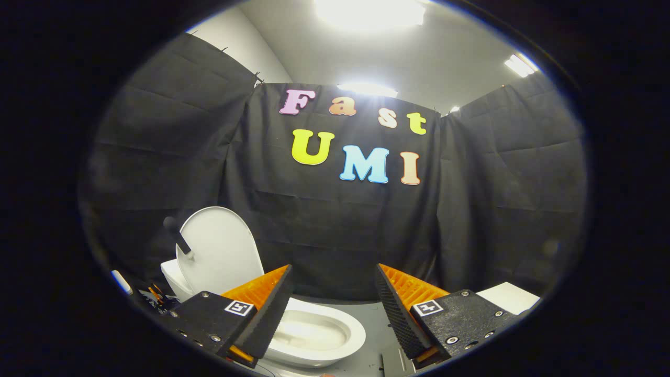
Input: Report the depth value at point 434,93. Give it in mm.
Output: roughly 2318mm
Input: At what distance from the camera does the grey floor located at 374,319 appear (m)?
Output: roughly 0.877m
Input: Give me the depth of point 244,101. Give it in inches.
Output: roughly 43.7in
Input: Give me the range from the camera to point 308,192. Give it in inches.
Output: roughly 47.7in
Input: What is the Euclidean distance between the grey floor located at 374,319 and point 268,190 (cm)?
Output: roughly 131.4cm
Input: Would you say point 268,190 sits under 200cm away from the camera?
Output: yep
